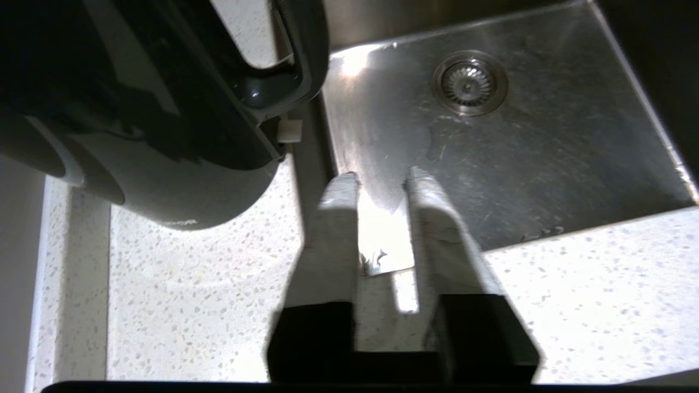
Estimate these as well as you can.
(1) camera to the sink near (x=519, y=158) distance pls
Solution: 523 mm
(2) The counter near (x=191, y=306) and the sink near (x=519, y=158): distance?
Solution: 471 mm
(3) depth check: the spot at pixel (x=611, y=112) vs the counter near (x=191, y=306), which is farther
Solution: the spot at pixel (x=611, y=112)
